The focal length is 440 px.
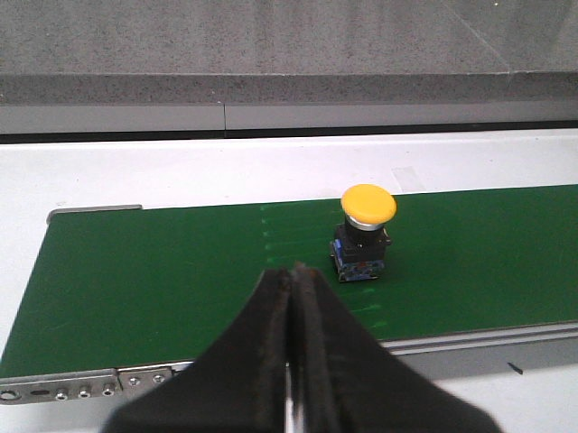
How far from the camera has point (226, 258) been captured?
1.180ft

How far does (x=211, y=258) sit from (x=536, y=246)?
0.905 ft

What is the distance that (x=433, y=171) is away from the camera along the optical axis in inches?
22.38

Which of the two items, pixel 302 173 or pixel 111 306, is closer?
pixel 111 306

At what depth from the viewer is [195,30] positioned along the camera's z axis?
62.1cm

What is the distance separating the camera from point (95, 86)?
1.714 feet

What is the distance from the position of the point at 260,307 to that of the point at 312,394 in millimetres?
25

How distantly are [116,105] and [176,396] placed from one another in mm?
546

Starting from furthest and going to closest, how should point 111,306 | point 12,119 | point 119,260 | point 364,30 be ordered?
1. point 364,30
2. point 12,119
3. point 119,260
4. point 111,306

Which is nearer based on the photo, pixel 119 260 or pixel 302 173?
pixel 119 260

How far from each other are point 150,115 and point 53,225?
0.231 m

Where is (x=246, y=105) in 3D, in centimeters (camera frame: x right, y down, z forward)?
(-5.6, -11.8, 57.1)

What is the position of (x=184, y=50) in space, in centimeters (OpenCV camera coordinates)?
(-13.5, -18.7, 57.0)

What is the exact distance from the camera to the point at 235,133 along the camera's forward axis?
0.603 m

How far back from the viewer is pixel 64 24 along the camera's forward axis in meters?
0.607

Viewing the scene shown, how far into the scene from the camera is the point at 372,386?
0.210 ft

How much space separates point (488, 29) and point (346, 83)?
291 millimetres

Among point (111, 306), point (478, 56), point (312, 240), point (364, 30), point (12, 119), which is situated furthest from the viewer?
point (364, 30)

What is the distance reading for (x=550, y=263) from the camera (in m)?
0.369

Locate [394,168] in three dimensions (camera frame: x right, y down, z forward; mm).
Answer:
(134, -36, 570)

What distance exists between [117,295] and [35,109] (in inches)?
13.07

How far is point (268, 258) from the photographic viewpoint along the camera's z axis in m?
0.362

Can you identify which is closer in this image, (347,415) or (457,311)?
(347,415)
